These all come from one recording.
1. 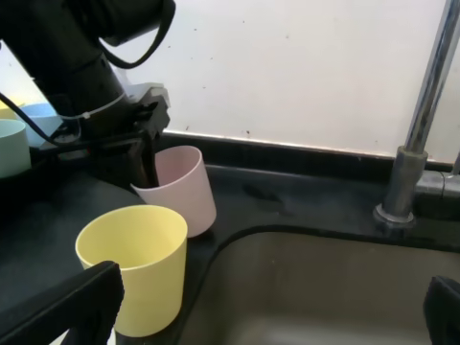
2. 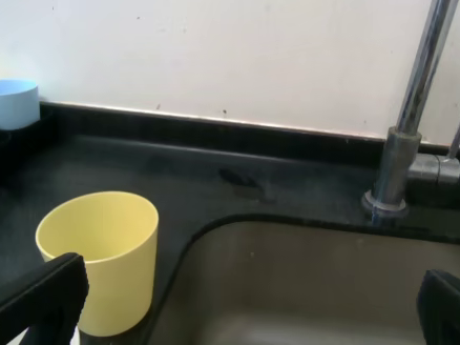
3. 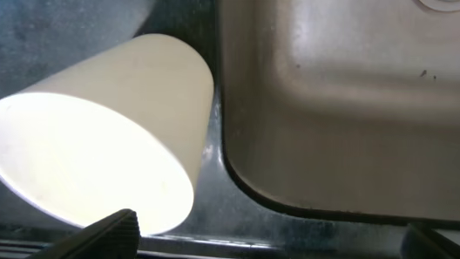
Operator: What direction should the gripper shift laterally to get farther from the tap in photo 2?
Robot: left
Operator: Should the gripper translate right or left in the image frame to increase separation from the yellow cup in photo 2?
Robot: right
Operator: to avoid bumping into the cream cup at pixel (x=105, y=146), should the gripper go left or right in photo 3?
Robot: right
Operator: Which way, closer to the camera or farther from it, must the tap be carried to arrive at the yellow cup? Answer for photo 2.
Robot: closer
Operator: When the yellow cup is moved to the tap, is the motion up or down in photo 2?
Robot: up
